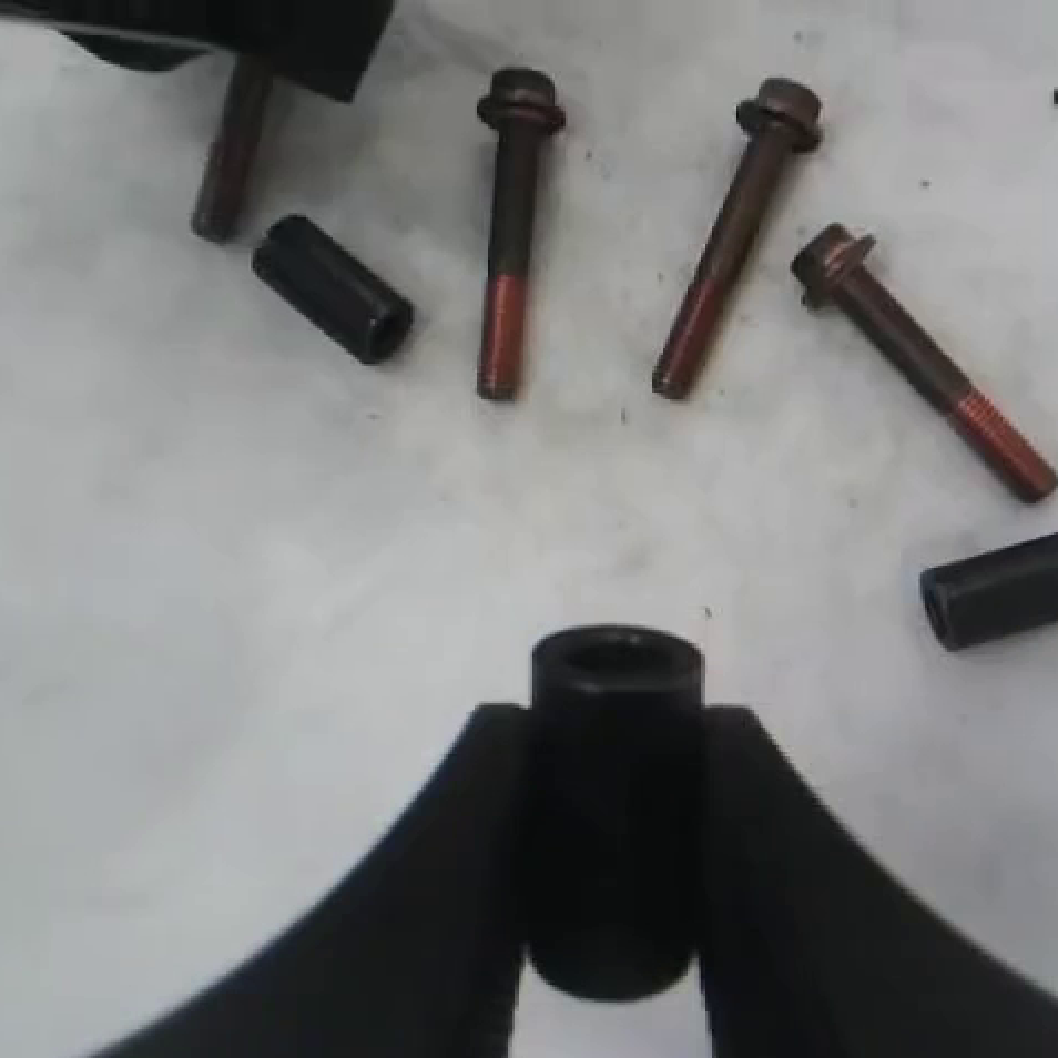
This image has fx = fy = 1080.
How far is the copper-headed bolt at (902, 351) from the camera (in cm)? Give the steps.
Real size ≈ 7.1 cm
Opposite edges: (814, 238), (1013, 493)
Apparent size = √((1013 − 814)² + (493 − 238)²) = 323 px
Distance = focal length × real size ÷ apparent size = 1080 × 7.1 ÷ 323 = 23.7 cm
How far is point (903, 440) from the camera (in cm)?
24.4
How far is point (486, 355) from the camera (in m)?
0.243
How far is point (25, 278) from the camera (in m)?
0.260
